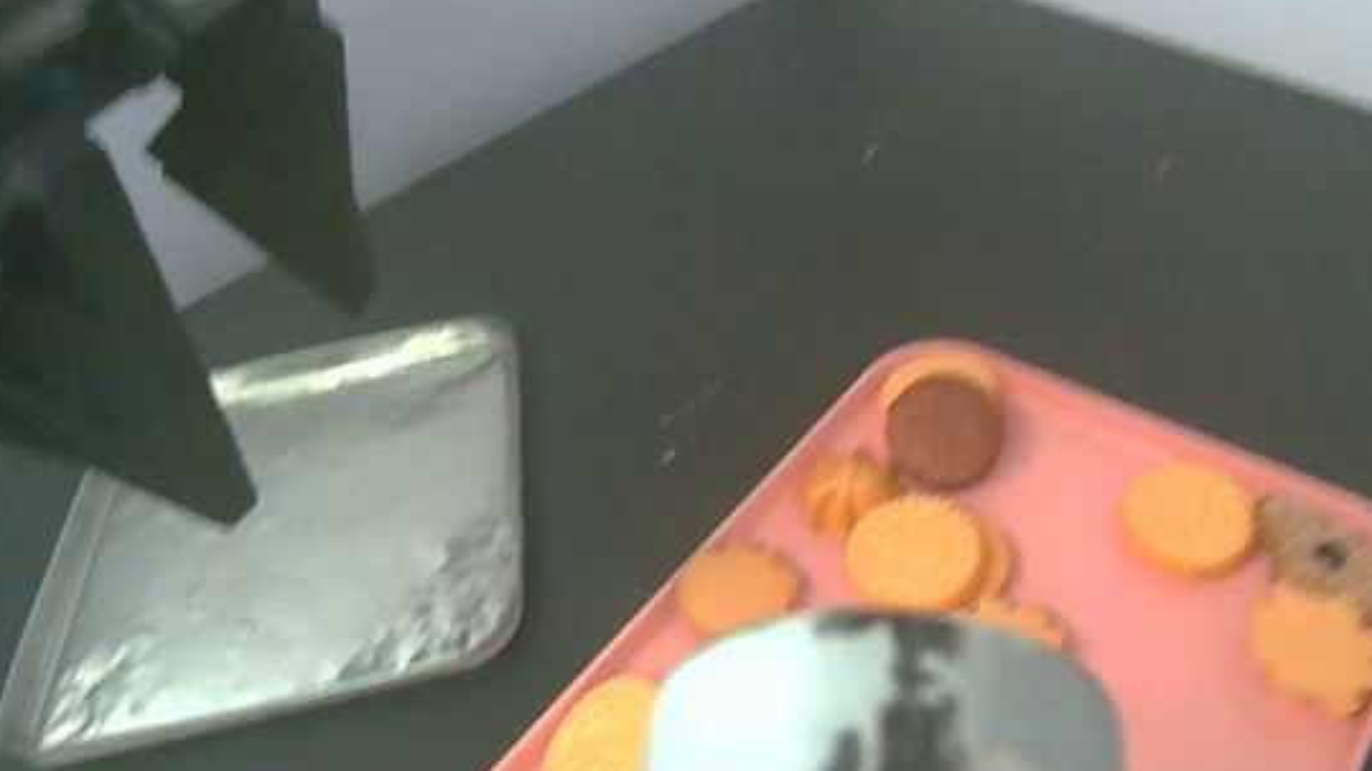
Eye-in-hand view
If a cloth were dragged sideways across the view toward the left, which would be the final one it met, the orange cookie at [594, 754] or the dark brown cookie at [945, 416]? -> The orange cookie.
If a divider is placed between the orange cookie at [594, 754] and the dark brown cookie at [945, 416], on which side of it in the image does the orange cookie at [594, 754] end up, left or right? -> Left.
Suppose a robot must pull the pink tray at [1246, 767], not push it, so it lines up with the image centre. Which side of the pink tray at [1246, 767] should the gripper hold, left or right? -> Left.
